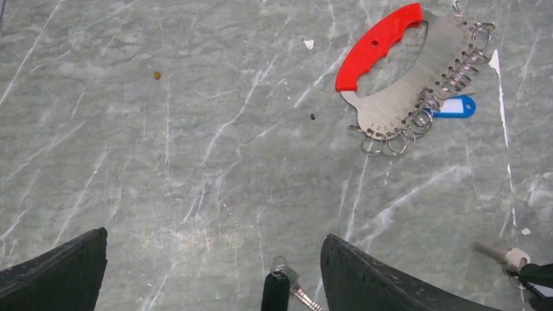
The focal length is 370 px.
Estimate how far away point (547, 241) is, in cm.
31.4
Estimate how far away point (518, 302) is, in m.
0.305
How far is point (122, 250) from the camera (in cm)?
33.3
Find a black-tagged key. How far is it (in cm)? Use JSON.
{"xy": [275, 299], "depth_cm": 31.4}
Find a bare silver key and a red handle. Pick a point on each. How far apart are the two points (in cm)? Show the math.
Bare silver key: pixel (285, 269), depth ≈ 32.1 cm
Red handle: pixel (378, 40), depth ≈ 35.2 cm
Offset across the image ≈ 23.4 cm
Depth offset = 35.2 - 32.1 = 3.1 cm
Distance = √(offset across the image² + depth offset²) = √(23.4² + 3.1²) = 23.6 cm
